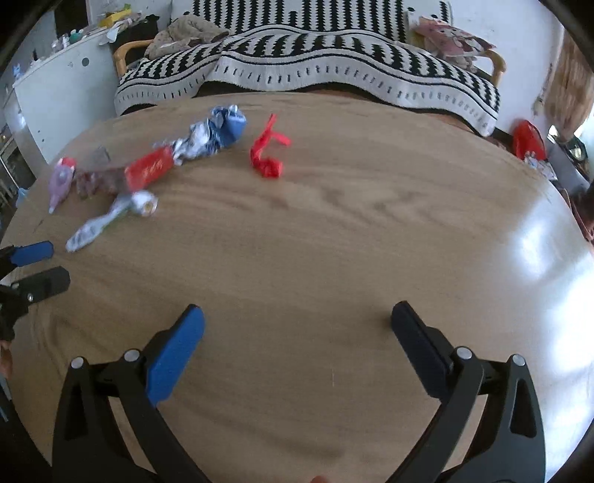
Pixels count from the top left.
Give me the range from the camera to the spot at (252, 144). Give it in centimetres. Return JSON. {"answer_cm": 20.1}
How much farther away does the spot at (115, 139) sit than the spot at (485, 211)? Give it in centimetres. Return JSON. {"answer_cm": 9.1}
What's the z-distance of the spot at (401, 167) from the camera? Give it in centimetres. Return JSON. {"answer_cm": 18.4}
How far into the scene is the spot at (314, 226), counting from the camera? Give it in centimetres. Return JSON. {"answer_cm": 14.8}
